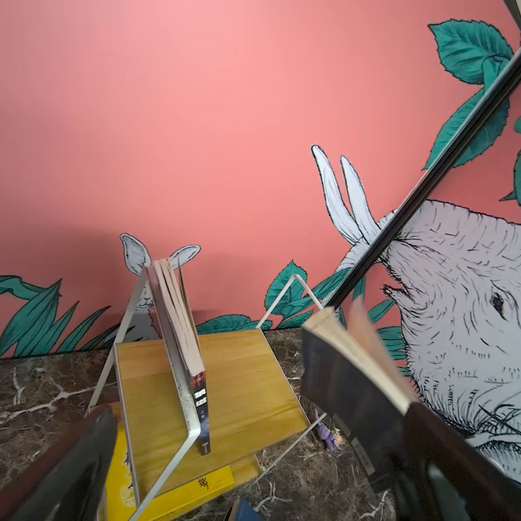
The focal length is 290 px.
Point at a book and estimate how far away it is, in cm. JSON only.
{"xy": [176, 322], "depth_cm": 28.5}
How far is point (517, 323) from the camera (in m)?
0.679
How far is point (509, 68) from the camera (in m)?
0.715
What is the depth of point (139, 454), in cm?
35.7
